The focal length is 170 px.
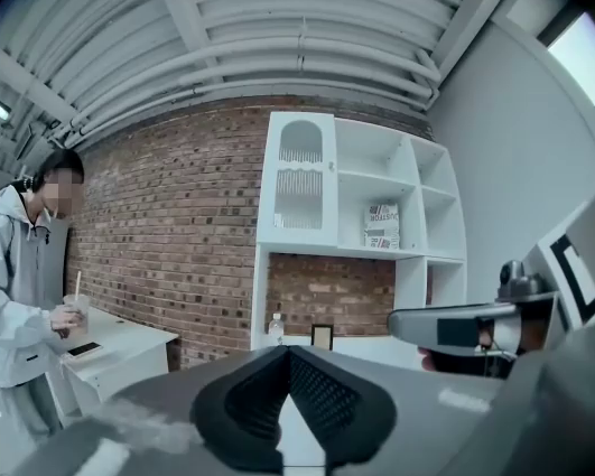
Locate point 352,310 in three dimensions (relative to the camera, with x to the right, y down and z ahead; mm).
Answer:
(304, 388, 847)

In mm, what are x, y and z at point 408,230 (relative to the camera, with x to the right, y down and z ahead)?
(516, -46, 727)

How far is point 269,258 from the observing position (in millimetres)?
874

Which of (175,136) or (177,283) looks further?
(175,136)

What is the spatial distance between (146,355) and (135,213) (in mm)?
956

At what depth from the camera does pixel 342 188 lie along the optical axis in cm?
78.6

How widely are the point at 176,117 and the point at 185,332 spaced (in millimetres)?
1664

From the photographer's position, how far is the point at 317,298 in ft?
2.797

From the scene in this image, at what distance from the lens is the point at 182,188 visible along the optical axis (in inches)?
37.04

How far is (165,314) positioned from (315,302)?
35.79 inches

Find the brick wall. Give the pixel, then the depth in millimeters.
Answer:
(179, 238), 879 millimeters

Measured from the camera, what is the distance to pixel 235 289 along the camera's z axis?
33.13 inches

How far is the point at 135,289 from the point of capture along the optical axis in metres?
0.794

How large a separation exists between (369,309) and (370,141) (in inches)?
35.66

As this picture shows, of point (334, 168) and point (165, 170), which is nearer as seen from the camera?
point (334, 168)

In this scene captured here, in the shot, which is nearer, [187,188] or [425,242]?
[425,242]

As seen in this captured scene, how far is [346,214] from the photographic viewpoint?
34.09 inches

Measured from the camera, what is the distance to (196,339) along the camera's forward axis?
30.06 inches
